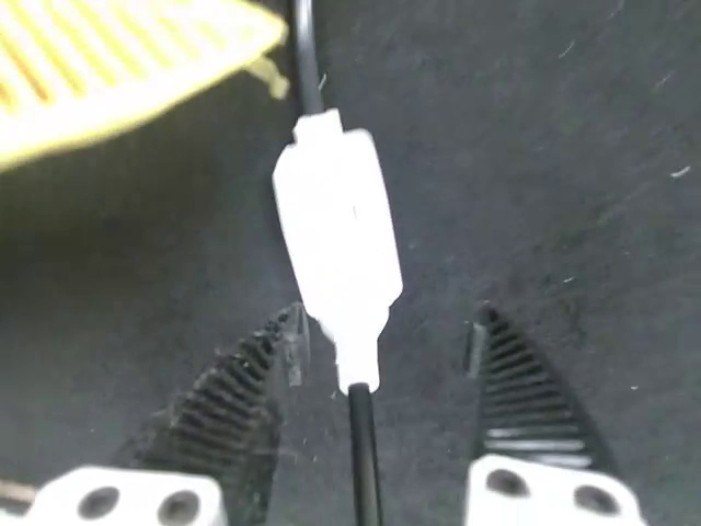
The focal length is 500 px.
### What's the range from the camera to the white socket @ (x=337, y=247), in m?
0.133 m.

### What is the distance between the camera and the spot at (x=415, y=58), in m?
0.139 m.

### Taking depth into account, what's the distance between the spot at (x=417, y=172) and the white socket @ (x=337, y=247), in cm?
3.9 cm.

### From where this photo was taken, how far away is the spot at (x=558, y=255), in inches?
6.5 in.

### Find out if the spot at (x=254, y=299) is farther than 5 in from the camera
Yes.

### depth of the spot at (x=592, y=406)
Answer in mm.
192 mm.

